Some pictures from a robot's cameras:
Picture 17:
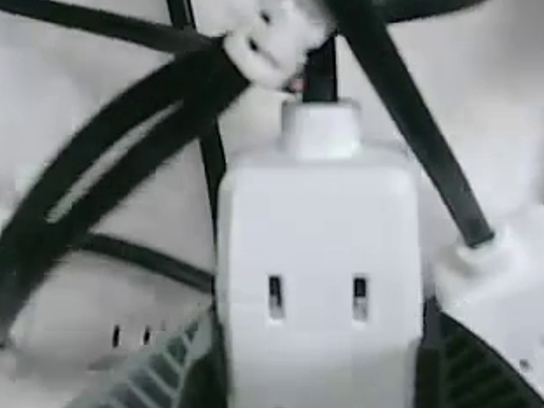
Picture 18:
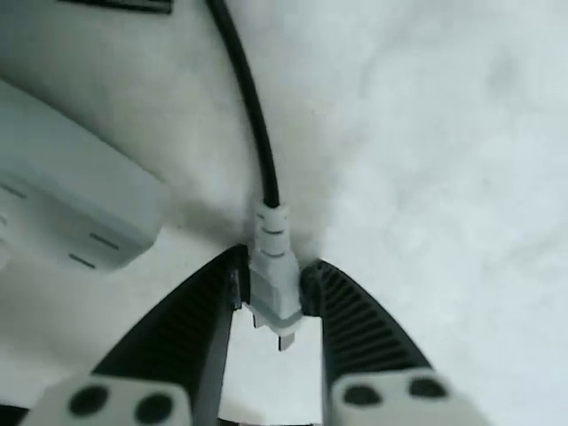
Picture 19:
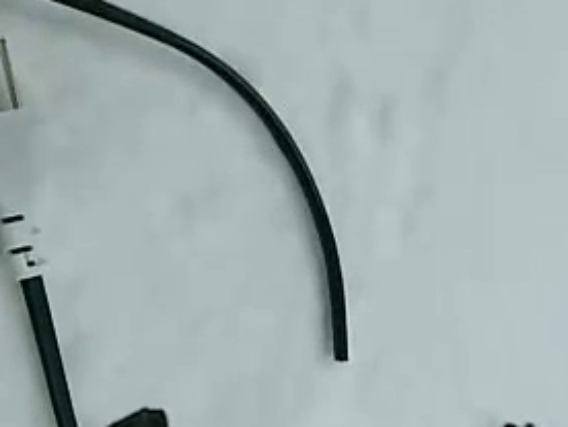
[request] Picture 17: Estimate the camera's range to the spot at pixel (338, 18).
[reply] about 11.2 cm
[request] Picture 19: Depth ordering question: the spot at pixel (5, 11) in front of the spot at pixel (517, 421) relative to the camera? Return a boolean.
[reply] true
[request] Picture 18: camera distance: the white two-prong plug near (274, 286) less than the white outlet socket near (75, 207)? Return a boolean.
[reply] false
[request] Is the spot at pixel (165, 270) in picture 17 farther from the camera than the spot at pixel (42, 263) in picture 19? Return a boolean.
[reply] false
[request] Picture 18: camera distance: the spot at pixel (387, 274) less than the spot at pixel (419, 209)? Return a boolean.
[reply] false
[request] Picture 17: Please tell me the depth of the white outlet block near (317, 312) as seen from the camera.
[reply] about 11.6 cm
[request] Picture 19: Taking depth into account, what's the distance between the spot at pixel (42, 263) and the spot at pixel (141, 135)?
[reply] about 3.9 cm
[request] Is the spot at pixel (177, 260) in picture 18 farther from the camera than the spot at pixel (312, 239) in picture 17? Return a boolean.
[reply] true
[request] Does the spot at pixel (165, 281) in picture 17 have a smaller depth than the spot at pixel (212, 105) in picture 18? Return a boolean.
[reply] false
